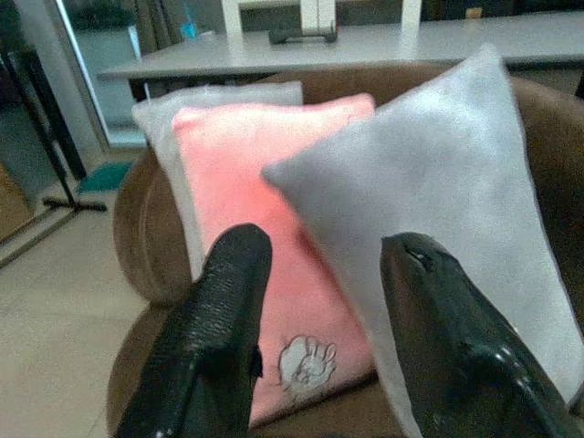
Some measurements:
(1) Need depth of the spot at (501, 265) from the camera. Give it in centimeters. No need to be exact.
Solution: 36 cm
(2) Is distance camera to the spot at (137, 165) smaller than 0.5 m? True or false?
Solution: false
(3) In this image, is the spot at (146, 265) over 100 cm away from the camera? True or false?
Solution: false
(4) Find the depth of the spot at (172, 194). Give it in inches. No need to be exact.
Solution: 25 in
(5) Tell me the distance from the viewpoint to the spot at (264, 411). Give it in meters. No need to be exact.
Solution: 0.47 m
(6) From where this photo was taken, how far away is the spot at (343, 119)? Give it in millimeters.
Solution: 484 mm
